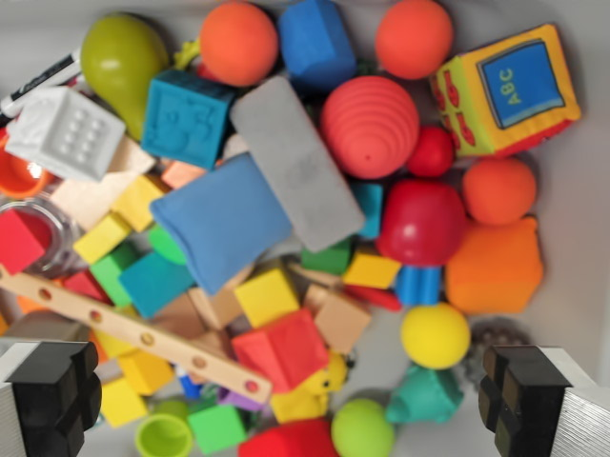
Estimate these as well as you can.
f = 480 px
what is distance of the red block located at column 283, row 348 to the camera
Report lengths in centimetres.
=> 40.4
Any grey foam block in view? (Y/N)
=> Y
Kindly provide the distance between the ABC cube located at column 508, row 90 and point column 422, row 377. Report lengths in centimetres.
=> 24.4
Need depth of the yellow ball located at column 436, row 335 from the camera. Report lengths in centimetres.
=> 42.2
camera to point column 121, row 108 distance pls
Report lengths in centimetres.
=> 38.8
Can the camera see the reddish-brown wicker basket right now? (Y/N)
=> N
